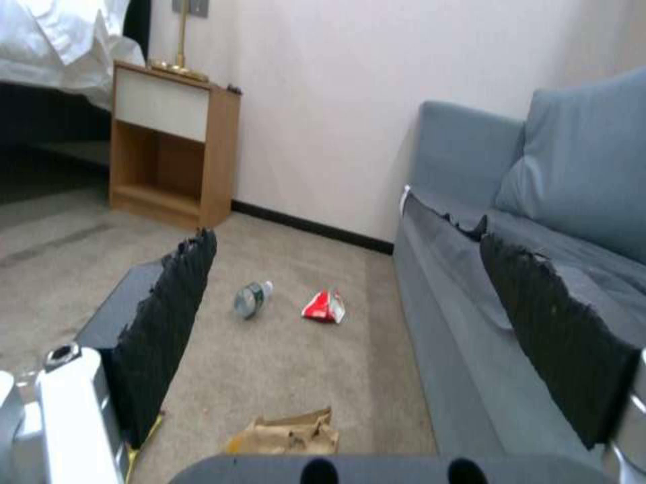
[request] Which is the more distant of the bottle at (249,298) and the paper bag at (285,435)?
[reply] My answer is the bottle.
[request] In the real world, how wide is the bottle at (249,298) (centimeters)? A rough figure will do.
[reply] It's about 7 centimeters across.
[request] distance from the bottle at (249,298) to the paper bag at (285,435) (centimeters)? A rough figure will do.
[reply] They're about 39 centimeters apart.
